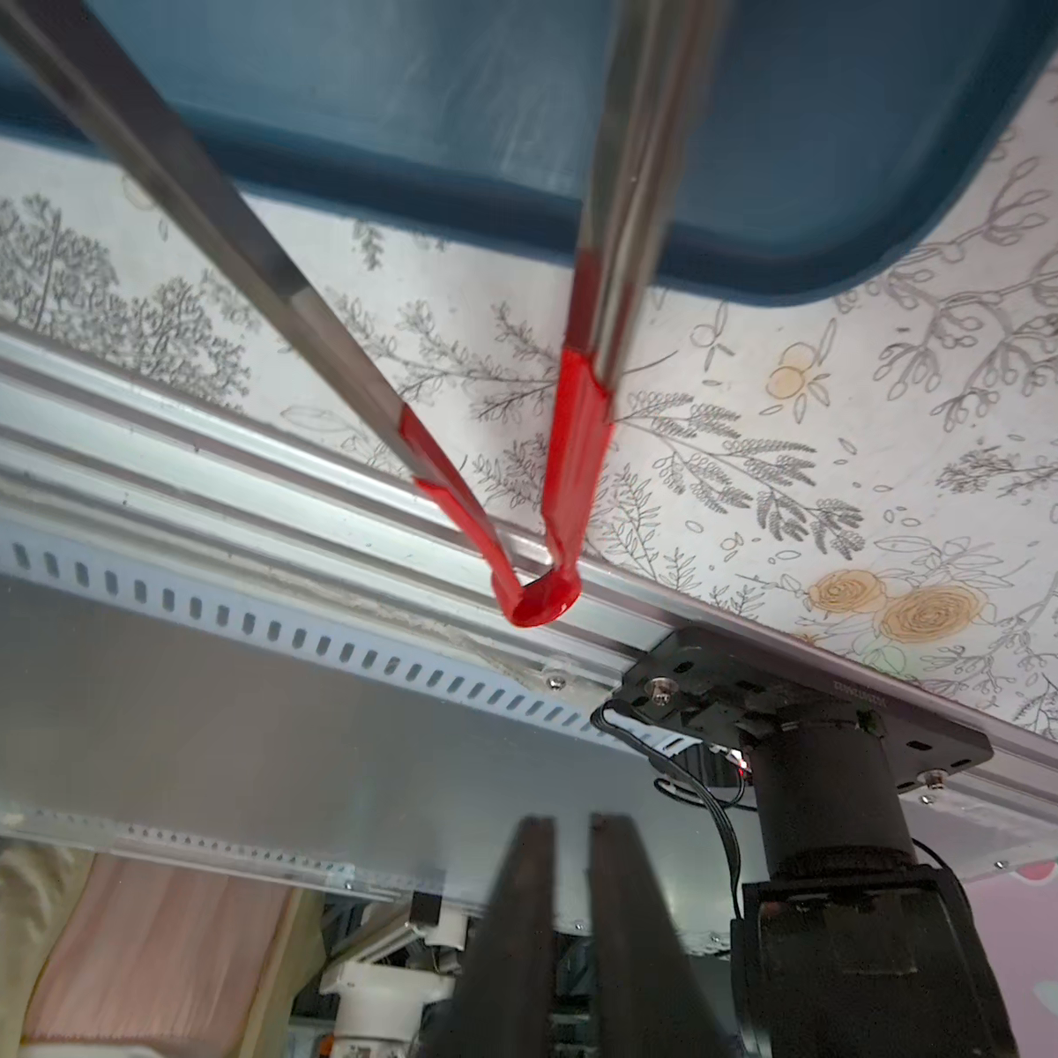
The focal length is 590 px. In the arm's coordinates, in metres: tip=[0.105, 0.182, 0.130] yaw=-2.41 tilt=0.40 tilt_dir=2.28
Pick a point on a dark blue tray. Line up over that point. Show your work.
Dark blue tray: at (406, 112)
Spot straight below the gripper: (571, 370)
Gap right in the picture ≈ -0.036 m
Gap up in the picture ≈ 0.063 m
Picture right, in the arm's axes = (cos(yaw), sin(yaw)) = (cos(-2.41), sin(-2.41)) = (-0.744, -0.668)
Picture up, in the arm's axes = (-sin(yaw), cos(yaw)) = (0.668, -0.744)
Move = gap right × picture right + gap up × picture up = -0.036 × (-0.744, -0.668) + 0.063 × (0.668, -0.744) = (0.069, -0.023) m
Target = tip + move = (0.105, 0.182) + (0.069, -0.023) = (0.174, 0.159) m
Distance to move = √(0.069² + (-0.023)²) = 0.073 m
Lined up before the move (within 0.02 m)? 0.073 ≥ 0.02, so no
